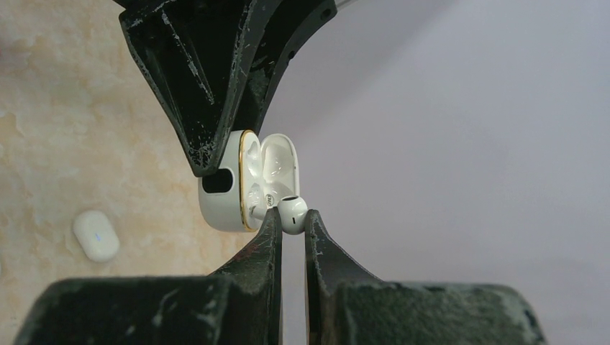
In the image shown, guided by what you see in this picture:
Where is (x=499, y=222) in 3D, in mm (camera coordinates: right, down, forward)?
(336, 83, 534)

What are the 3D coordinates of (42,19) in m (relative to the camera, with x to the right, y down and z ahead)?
(-0.354, -0.210, 0.414)

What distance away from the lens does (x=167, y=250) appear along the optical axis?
1.585ft

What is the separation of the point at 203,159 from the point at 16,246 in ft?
1.04

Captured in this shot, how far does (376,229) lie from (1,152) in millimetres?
575

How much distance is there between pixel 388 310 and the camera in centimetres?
3.2

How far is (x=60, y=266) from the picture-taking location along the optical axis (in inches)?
13.90

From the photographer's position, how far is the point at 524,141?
532 mm

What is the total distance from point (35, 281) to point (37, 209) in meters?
0.08

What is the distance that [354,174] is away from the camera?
26.22 inches

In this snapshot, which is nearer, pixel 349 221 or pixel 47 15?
pixel 47 15

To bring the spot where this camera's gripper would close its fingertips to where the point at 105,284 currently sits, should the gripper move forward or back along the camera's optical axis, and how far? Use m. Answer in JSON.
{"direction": "back", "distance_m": 0.116}

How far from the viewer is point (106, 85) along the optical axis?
0.47 m

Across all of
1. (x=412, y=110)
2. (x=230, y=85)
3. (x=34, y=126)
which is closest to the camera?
(x=230, y=85)

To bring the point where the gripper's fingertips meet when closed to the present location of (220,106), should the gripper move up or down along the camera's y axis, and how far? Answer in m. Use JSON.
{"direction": "up", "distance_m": 0.054}

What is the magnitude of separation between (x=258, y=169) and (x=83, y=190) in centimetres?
35.4

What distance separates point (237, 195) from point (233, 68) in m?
0.06

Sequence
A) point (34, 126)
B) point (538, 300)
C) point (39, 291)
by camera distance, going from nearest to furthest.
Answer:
point (39, 291), point (34, 126), point (538, 300)

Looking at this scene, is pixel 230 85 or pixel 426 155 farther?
pixel 426 155

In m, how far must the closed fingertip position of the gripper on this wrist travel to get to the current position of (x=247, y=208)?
0.03

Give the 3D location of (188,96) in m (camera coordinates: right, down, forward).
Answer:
(-0.058, -0.039, 0.155)

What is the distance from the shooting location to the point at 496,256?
1.735 feet

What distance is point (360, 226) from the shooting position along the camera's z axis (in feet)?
2.12

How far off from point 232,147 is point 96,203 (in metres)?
0.35

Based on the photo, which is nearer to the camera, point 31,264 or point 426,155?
point 31,264

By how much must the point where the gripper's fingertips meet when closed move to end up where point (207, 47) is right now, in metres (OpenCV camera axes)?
(-0.044, -0.083, 0.004)

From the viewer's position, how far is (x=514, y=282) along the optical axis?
51.3 centimetres
